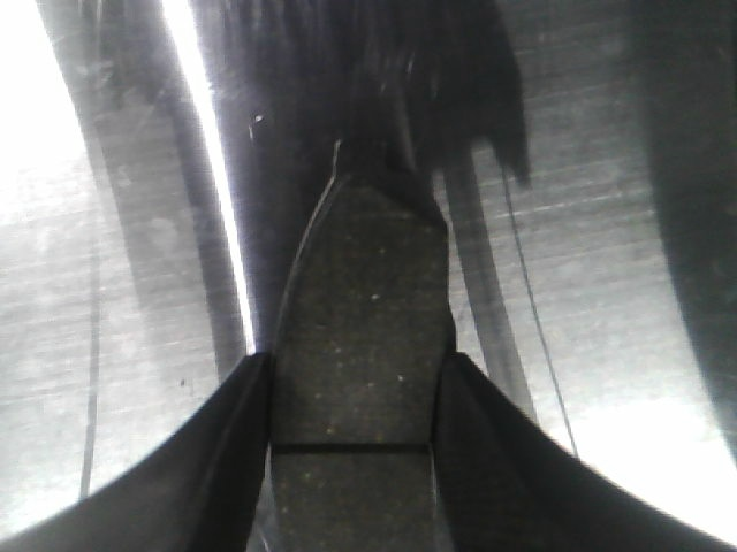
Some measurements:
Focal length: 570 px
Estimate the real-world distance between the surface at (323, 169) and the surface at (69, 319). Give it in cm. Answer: 10 cm.
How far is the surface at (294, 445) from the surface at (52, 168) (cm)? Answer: 12 cm.
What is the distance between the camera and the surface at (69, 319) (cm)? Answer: 19 cm.
